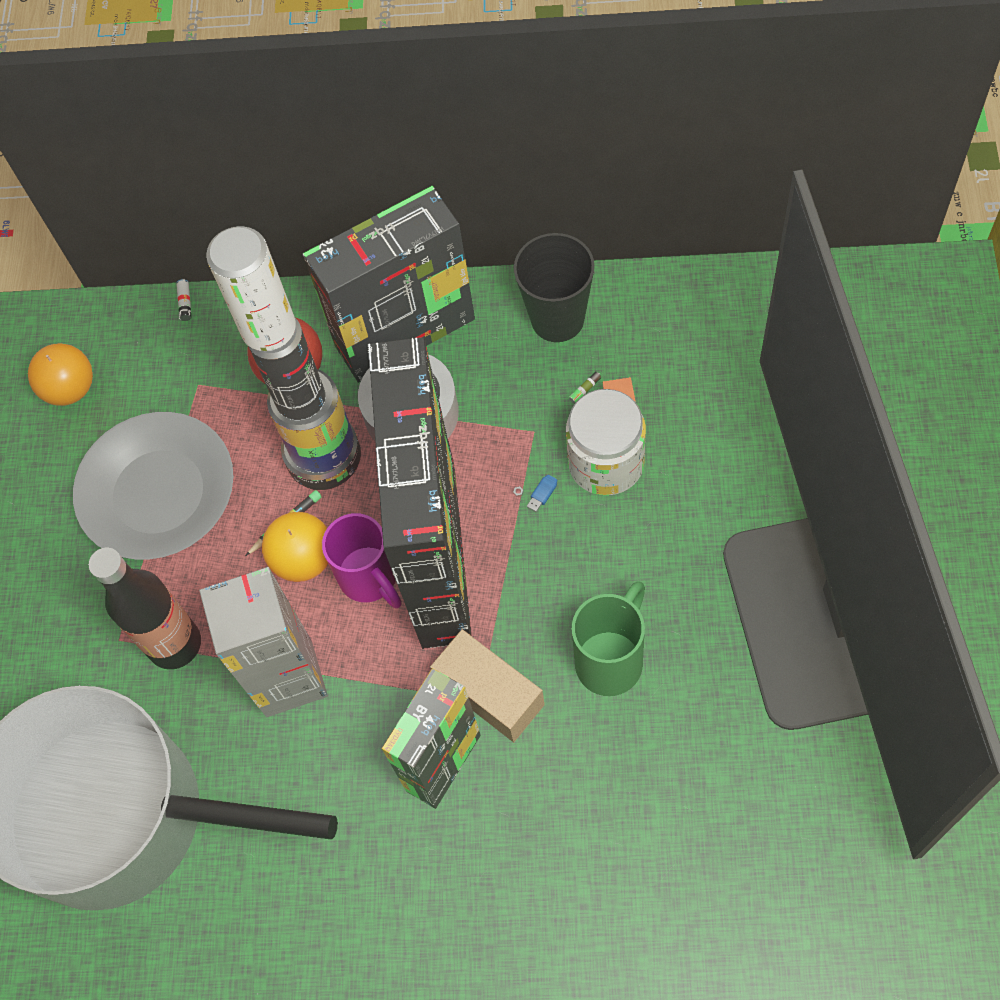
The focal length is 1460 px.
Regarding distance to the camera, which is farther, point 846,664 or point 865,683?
point 846,664

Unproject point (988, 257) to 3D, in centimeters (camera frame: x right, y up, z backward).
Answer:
(56.4, 28.0, -168.4)

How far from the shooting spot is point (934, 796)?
1.216 meters

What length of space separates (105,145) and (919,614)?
1.187 metres

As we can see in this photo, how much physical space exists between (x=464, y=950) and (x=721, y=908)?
25.2cm

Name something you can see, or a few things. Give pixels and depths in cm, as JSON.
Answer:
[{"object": "box", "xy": [418, 491], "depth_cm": 130.1}, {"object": "plug", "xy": [542, 492], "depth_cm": 159.3}]

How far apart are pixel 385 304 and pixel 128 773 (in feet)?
1.842

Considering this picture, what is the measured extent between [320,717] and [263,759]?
72 millimetres

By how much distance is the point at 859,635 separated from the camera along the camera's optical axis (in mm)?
1361

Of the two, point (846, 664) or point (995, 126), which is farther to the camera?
point (995, 126)

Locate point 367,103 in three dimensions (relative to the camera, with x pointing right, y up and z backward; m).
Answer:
(-0.159, 0.477, -1.754)

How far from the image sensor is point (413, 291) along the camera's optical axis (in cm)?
158.3

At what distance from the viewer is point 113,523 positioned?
1615 millimetres

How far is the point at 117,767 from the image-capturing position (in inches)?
59.25

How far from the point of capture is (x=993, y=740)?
1.043 meters

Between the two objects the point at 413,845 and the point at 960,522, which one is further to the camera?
the point at 960,522

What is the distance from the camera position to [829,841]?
1426 mm

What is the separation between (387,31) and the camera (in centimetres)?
166.3
